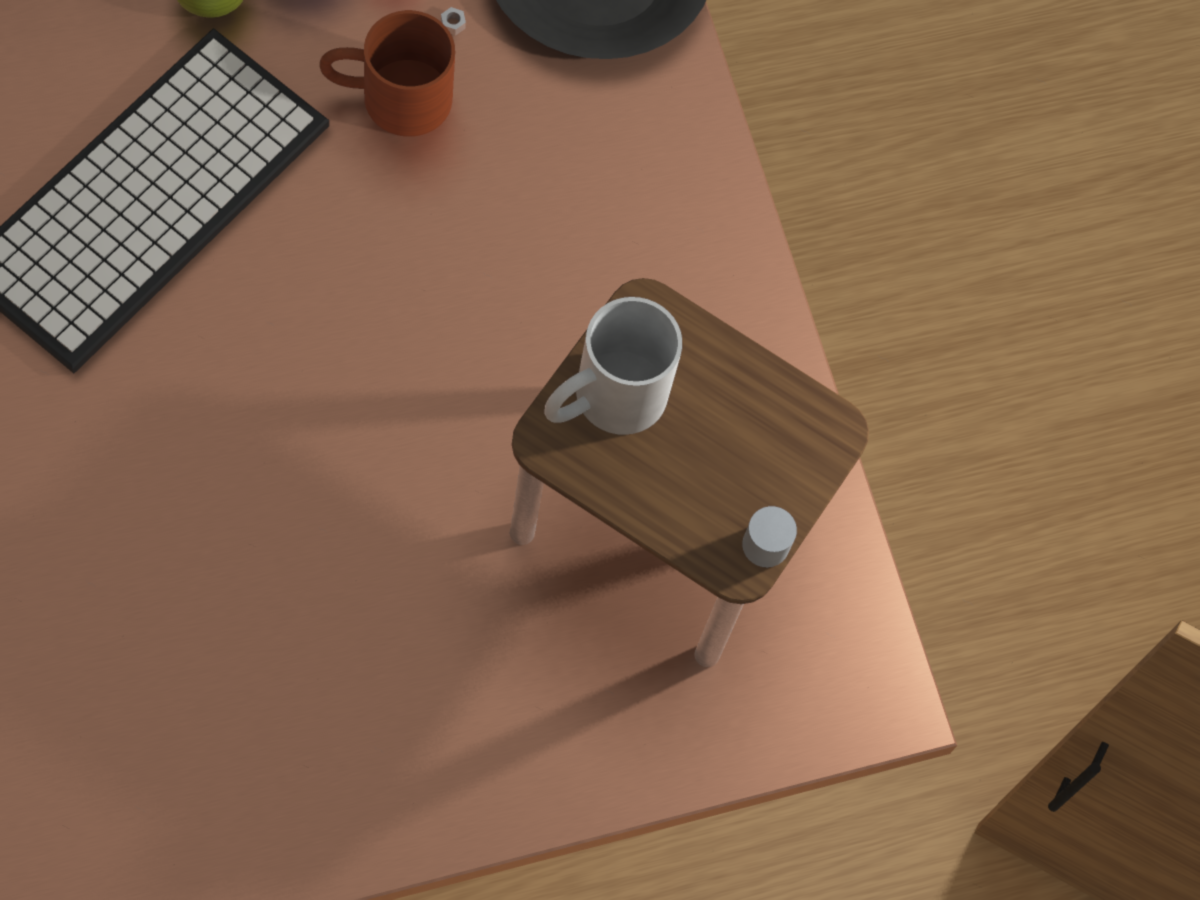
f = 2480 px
Query: Roughly how far is the cylinder located at (769, 536) from the spot at (666, 29) in the actual scene?
Result: The distance is about 0.57 m.
Query: So how far away from us is the cylinder located at (769, 536) in this picture?
Result: Roughly 1.73 m from the viewpoint.
Query: What's the depth of the spot at (737, 806) in this frame?
Result: Maybe 1.90 m.
Query: Compute the depth of the spot at (226, 76) in camera coordinates.
Result: Close to 2.06 m.
Query: Please give distance of the spot at (737, 806) from the nut located at (454, 15).
Result: That's roughly 0.71 m.
Query: Taking 4 m as the threshold, is the spot at (446, 845) beyond it from the camera? Reply YES or NO.
Result: NO
Query: How far is the mug located at (402, 72) from me, looking through this camera?
Result: The mug located at (402, 72) sits about 2.09 m away.
Query: I'd like to know the distance between the mug located at (402, 72) and the spot at (140, 293).
Result: approx 0.30 m
